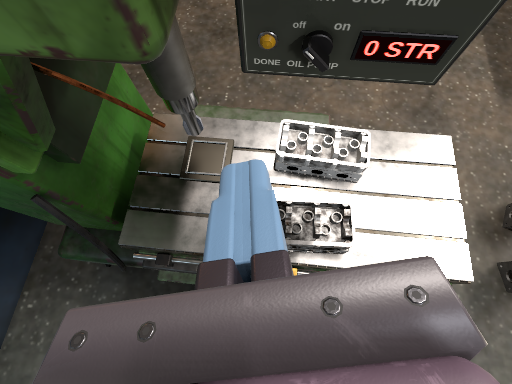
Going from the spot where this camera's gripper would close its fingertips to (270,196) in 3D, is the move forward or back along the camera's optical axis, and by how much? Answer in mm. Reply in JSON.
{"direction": "back", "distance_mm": 33}

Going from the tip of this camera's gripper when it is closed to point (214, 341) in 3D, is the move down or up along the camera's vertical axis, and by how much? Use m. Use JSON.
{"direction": "down", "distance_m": 0.033}

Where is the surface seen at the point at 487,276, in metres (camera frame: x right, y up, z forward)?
(1.291, -0.471, 1.498)

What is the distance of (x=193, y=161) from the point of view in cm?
100.0

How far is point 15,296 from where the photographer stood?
1492mm

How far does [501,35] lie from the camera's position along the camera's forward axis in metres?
2.081

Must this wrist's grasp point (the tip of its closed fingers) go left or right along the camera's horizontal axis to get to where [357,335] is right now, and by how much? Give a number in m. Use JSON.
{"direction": "right", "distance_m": 0.023}

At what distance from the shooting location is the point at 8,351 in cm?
142.8

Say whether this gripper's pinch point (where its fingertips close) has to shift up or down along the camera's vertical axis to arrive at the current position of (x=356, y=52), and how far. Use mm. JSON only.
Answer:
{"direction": "up", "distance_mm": 156}

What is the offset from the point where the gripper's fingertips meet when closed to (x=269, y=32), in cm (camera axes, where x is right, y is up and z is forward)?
(1.7, 17.2, 15.8)

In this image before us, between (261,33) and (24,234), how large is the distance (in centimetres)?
183.6

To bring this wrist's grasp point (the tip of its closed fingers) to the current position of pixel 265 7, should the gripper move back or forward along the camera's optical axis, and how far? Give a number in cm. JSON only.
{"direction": "forward", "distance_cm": 13.5}

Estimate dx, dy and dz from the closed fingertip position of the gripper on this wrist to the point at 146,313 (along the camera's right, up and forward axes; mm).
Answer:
(-25, -30, -65)

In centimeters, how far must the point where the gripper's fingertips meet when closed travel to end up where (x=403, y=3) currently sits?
25.2

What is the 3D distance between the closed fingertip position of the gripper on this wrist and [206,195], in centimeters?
86.2

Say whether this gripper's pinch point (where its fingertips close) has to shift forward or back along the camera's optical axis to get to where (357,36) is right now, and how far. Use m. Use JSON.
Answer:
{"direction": "forward", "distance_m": 0.154}

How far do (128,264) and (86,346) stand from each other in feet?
4.495

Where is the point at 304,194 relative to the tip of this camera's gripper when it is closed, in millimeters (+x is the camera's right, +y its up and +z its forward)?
(177, -9, 837)

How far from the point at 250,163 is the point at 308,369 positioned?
0.259 ft

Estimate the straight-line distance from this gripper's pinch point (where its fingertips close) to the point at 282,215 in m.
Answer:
0.745
